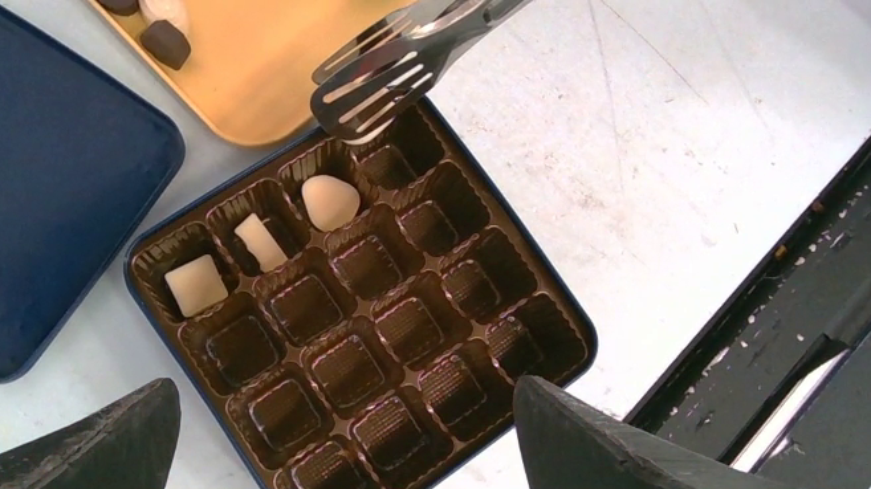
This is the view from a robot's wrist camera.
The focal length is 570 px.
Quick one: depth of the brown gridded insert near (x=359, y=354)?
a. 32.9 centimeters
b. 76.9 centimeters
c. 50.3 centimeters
a. 32.9 centimeters

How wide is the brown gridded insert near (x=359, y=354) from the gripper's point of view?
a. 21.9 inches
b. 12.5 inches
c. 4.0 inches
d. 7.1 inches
d. 7.1 inches

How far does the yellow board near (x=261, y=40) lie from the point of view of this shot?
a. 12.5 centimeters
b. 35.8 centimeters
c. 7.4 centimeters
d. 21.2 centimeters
b. 35.8 centimeters

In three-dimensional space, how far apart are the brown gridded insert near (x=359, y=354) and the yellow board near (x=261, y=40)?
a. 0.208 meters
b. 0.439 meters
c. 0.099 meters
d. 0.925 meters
a. 0.208 meters

